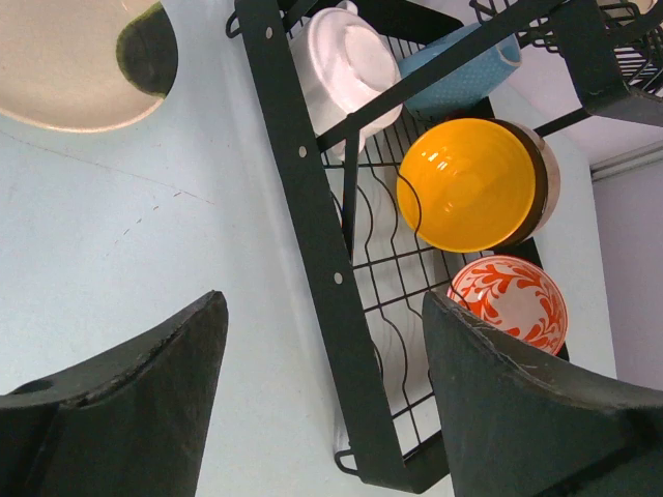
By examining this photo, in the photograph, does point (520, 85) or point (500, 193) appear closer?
point (500, 193)

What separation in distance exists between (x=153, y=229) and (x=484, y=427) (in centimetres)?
26.1

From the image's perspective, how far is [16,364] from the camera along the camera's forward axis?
23.5 cm

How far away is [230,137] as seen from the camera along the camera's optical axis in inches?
13.99

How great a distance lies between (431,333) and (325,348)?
0.779 ft

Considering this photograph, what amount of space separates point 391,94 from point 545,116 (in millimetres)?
629

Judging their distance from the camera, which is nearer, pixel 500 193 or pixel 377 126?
pixel 377 126

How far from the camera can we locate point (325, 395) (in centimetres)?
35.4

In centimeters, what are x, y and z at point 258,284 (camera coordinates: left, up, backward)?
(5.6, -2.7, -34.0)

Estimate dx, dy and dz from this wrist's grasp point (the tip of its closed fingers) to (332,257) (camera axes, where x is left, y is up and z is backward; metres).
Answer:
(-0.004, 0.012, -0.165)

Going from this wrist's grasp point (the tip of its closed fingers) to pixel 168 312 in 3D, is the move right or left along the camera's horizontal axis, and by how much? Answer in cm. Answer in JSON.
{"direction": "left", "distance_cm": 10.4}

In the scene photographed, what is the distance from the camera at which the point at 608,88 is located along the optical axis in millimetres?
185

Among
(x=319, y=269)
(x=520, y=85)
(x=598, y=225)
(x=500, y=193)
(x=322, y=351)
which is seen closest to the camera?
(x=319, y=269)

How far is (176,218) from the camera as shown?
0.311 m

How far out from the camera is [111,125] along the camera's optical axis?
28.1 cm

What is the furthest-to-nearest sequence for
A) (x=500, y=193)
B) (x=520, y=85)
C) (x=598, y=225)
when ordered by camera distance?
(x=598, y=225) > (x=520, y=85) > (x=500, y=193)

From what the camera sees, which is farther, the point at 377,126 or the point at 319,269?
the point at 377,126

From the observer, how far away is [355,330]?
1.002 ft

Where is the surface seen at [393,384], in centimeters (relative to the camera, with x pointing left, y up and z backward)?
(-5.2, -11.5, -37.5)

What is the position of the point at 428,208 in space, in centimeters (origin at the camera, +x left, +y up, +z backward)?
(-9.6, 4.0, -44.4)

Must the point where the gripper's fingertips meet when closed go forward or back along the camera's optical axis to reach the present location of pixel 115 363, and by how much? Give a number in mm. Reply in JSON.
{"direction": "back", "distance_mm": 63}

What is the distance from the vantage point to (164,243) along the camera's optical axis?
30.1cm

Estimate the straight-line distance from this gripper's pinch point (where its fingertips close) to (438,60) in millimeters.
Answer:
156

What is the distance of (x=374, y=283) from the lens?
385mm

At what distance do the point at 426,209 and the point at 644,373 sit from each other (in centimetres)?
58.9

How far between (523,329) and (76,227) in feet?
1.328

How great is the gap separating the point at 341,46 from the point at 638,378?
0.760m
